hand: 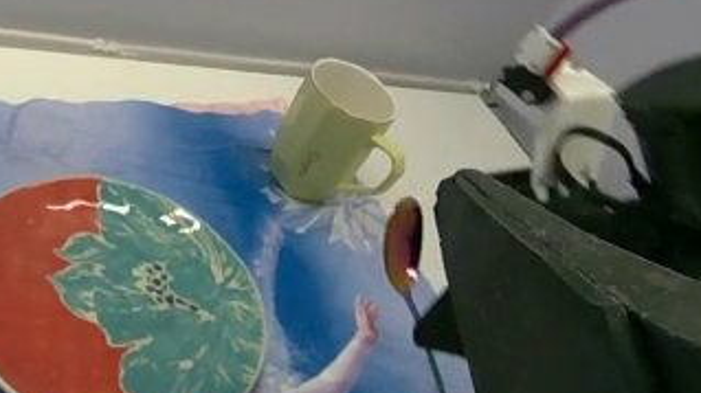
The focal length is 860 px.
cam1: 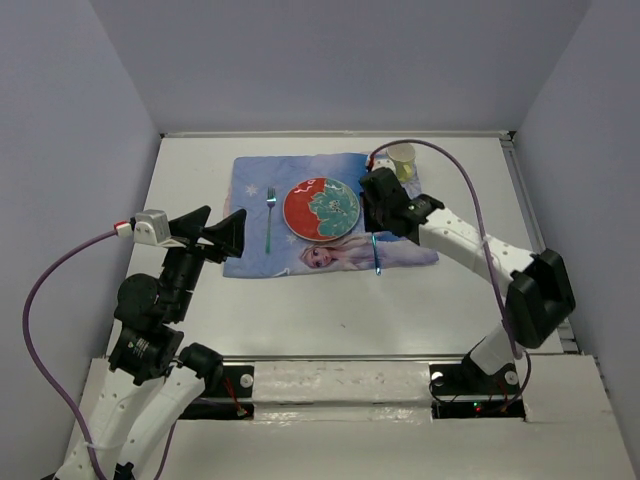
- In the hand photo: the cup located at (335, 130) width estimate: 104 mm.
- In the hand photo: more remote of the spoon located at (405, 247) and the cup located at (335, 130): The cup.
